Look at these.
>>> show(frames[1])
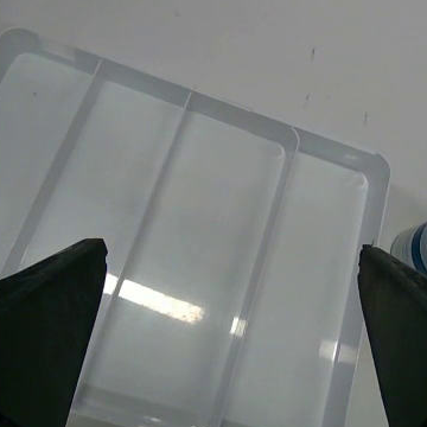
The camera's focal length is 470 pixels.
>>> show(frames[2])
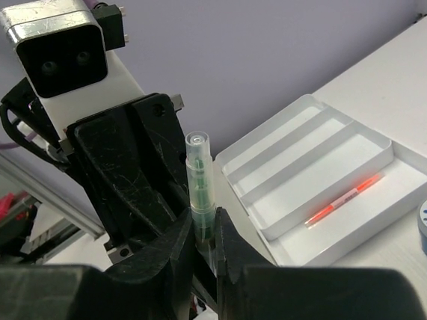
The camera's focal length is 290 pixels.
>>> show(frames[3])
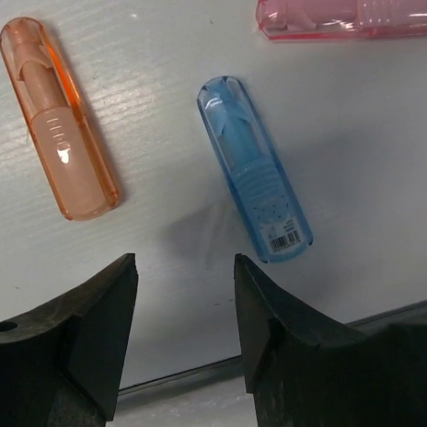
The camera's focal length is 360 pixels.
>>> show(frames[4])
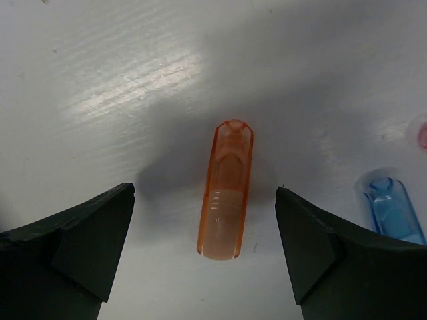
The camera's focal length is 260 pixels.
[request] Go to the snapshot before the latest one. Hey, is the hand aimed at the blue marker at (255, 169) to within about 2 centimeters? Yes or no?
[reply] no
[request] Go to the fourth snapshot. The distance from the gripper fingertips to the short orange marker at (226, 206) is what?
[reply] Around 1.6 centimeters to the short orange marker at (226, 206).
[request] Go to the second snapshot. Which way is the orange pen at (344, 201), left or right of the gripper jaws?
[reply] Confirmed: right.
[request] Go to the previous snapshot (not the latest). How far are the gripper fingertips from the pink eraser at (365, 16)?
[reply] It's 11.8 centimeters.
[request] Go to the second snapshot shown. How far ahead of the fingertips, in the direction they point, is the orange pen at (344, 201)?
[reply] I'd say 19.9 centimeters.
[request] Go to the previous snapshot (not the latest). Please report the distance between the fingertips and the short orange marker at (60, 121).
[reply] Estimated at 7.8 centimeters.
